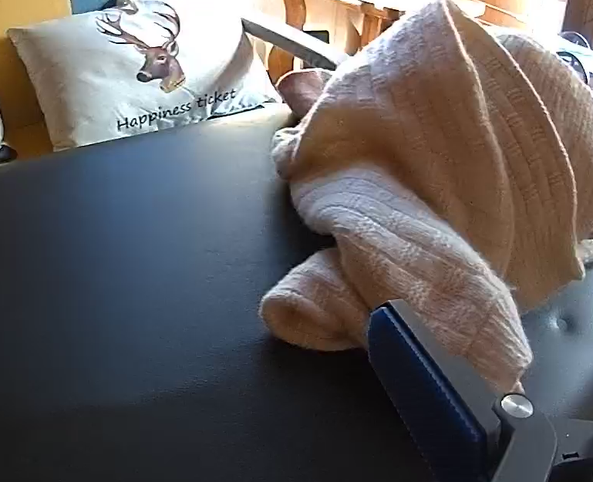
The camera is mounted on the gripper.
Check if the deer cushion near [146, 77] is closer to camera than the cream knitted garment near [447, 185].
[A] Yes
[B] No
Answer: [B] No
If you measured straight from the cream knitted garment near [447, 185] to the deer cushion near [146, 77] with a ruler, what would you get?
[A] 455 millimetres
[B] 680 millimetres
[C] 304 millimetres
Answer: [B] 680 millimetres
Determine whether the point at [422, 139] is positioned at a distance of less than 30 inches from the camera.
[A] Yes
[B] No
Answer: [A] Yes
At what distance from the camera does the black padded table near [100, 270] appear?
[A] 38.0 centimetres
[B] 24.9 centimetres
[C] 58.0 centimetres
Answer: [A] 38.0 centimetres
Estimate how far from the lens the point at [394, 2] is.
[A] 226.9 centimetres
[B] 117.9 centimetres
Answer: [B] 117.9 centimetres
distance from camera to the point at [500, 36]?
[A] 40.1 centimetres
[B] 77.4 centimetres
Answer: [A] 40.1 centimetres
